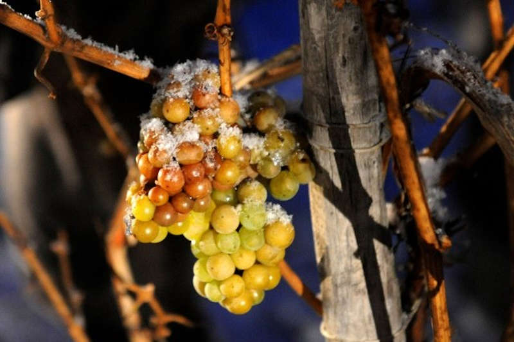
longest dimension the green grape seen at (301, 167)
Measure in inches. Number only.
0.6
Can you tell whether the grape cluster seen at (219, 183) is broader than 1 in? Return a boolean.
true
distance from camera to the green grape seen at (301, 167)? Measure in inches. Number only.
17.0
